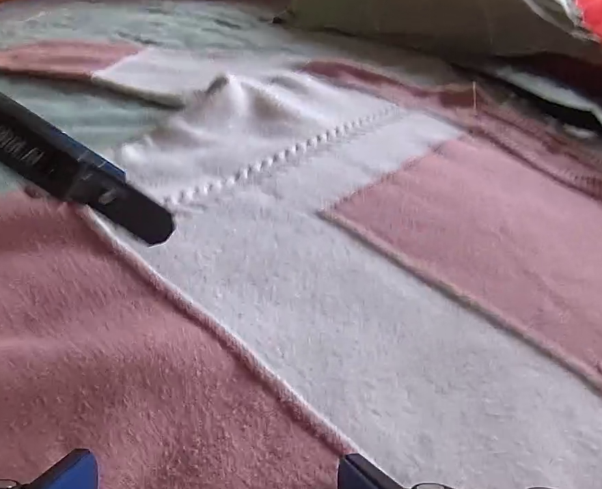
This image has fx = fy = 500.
Give me the range from the camera to the spot at pixel x=279, y=123.
A: 377 mm
B: 210 mm
C: 116 mm

A

Out of the spot at pixel x=348, y=125 and the bed at x=73, y=21, which is closer in?
A: the spot at pixel x=348, y=125
B: the bed at x=73, y=21

A

Is the camera closer to the spot at pixel x=219, y=479 than to the spot at pixel x=272, y=154?
A: Yes
B: No

A

Which has the larger depth value, the spot at pixel x=256, y=352 or the spot at pixel x=338, y=269?
A: the spot at pixel x=338, y=269
B: the spot at pixel x=256, y=352

A

Tell me the distance from the viewpoint to the spot at pixel x=412, y=466.
A: 168 mm
B: 29 mm
C: 52 mm
D: 93 mm

A

Kindly provide the distance between the bed at x=73, y=21 and the spot at pixel x=256, y=352.
A: 280 mm
B: 765 mm
C: 1265 mm
D: 463 mm

B

